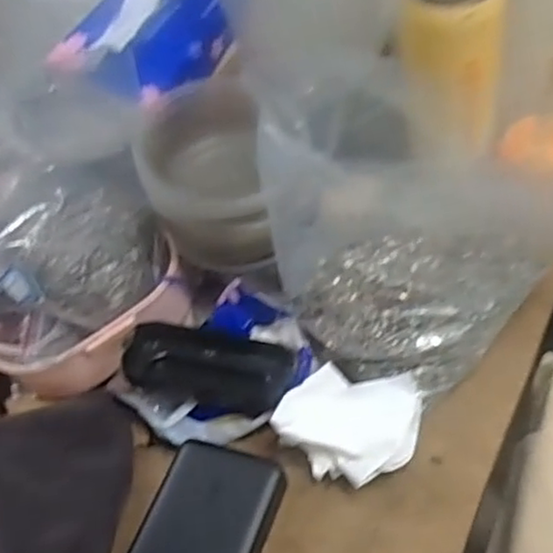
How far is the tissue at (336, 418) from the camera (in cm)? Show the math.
Edges: (268, 422), (420, 422)
Actual size ≈ 9.8 cm
Apparent size = 420 - 268 = 152 px
Focal length ≈ 660 px
Distance = focal length · actual size / apparent size = 660 · 9.8 / 152 = 42.6 cm
